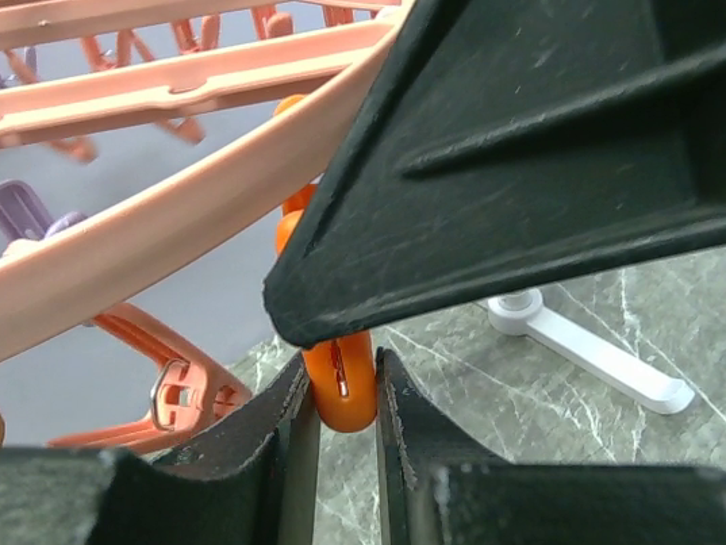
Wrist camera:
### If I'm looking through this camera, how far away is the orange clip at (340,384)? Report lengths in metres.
Approx. 0.116 m.

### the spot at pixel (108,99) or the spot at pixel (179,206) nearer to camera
The spot at pixel (179,206).

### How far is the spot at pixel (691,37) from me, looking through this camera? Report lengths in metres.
Approx. 0.074 m.

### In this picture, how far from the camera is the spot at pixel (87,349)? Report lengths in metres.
Approx. 0.513 m.

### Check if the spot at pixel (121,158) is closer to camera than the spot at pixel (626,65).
No.

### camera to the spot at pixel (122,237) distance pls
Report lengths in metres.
Approx. 0.094 m.

